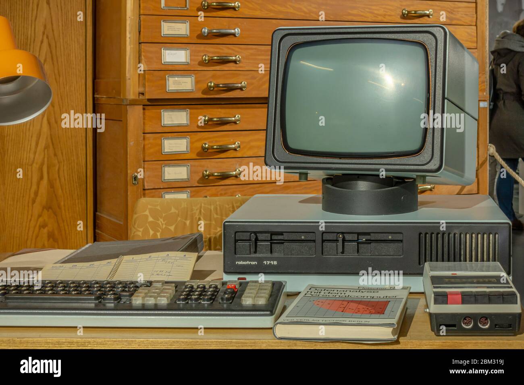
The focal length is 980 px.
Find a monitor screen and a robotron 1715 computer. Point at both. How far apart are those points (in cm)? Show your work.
Monitor screen: pixel (354, 98), depth ≈ 159.9 cm
Robotron 1715 computer: pixel (368, 159), depth ≈ 157.1 cm
Gap across the image ≈ 10.3 cm
Depth gap = 159.9 − 157.1 = 2.8 cm
Total distance = √(gap across the image² + depth gap²) = √(10.3² + 2.8²) = 10.7 cm
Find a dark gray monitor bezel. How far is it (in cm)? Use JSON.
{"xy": [370, 163], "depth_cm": 156.5}
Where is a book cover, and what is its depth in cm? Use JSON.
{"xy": [344, 314], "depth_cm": 133.8}
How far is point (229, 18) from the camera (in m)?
2.802
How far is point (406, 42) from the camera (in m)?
1.562
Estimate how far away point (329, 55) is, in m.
1.608
